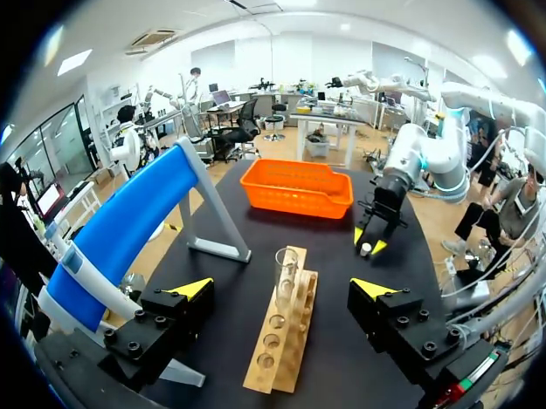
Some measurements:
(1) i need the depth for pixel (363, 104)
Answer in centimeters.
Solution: Looks like 383.4 cm.
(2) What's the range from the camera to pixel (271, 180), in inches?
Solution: That's 23.7 in.
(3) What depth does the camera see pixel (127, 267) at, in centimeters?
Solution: 15.1 cm, roughly.
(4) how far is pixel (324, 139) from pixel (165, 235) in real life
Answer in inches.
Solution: About 89.4 in, straight-line.
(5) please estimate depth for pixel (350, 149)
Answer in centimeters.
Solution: Close to 170.6 cm.
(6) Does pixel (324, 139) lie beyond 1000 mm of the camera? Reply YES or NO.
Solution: YES
